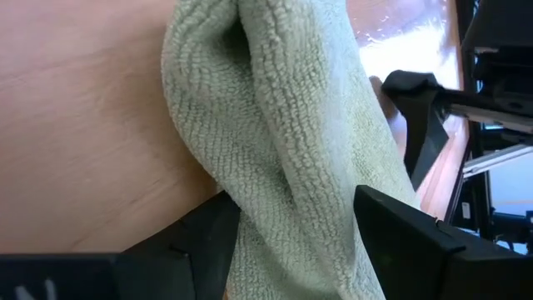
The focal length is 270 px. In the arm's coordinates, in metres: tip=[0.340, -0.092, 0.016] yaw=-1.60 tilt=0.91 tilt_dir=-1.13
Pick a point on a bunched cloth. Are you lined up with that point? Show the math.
Bunched cloth: pixel (283, 158)
Where the gripper would land if it went straight down: (293, 199)
Gap right in the picture ≈ -0.020 m
Gap up in the picture ≈ 0.016 m
Picture right, in the arm's axes = (cos(yaw), sin(yaw)) = (cos(-1.60), sin(-1.60)) = (-0.029, -1.000)
Picture up, in the arm's axes = (-sin(yaw), cos(yaw)) = (1.000, -0.029)
Move = gap right × picture right + gap up × picture up = -0.020 × (-0.029, -1.000) + 0.016 × (1.000, -0.029) = (0.017, 0.020) m
New position = tip + move = (0.340, -0.092) + (0.017, 0.020) = (0.357, -0.072) m
Length of the move = √(0.017² + 0.020²) = 0.026 m
Lined up (within 0.02 m)? 0.026 ≥ 0.02, so no
